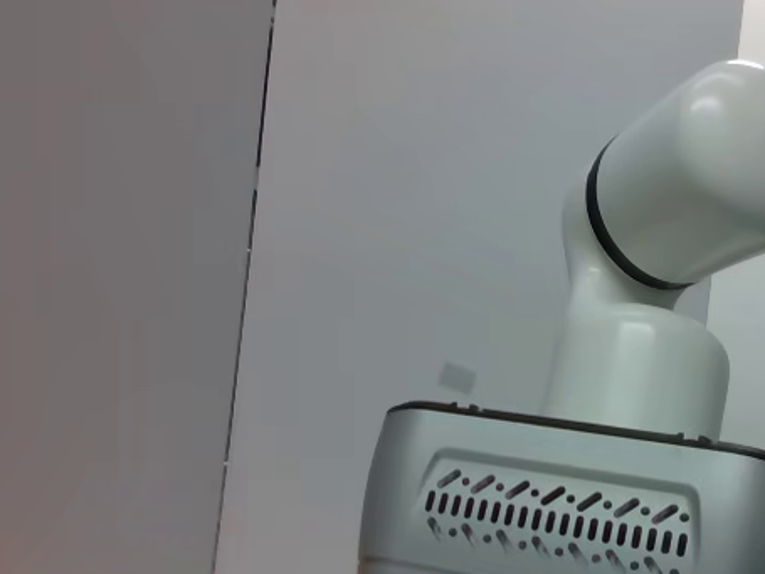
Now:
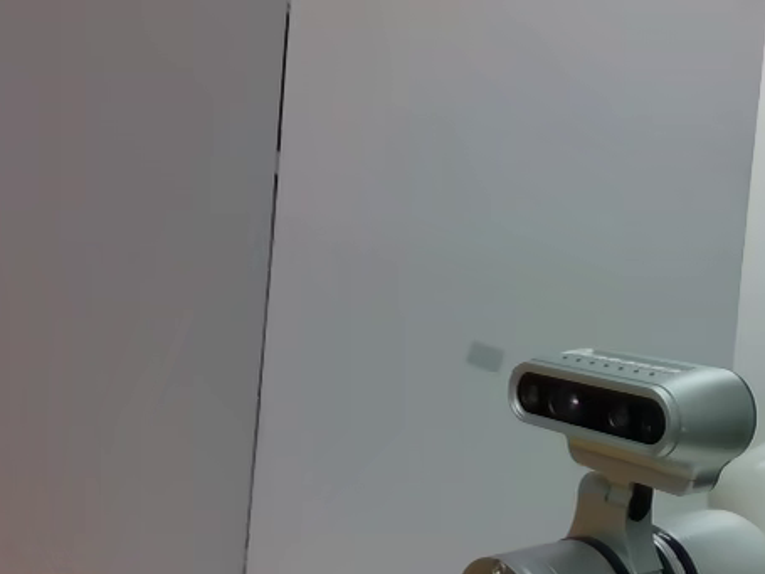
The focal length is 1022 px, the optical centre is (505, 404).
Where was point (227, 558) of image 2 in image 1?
[196, 570]
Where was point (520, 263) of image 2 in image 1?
[494, 286]
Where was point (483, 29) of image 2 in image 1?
[464, 57]
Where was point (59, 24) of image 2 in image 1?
[44, 41]
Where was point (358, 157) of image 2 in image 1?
[339, 178]
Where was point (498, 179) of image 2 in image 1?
[475, 203]
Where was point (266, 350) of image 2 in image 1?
[242, 365]
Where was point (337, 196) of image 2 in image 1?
[316, 215]
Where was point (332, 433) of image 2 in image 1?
[304, 449]
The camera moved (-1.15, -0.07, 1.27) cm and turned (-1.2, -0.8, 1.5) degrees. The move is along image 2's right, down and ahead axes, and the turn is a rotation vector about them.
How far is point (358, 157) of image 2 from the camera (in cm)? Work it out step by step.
Same point in image 1: (339, 178)
Lens distortion: small
Without the rotation = (339, 178) rotated by (1.2, 0.8, -1.5) degrees = (347, 160)
Shift in x = 347 - 358 = -11 px
Pixels from centre = 347 - 505 = -158 px
Depth = (focal length · move right - pixels from centre · move ahead) / shift = (1022 · (-1.15) - (-158) · 1.27) / (-11) = (-1175.3 - (-200.66)) / (-11) = -974.64 / (-11) = 88.6 cm
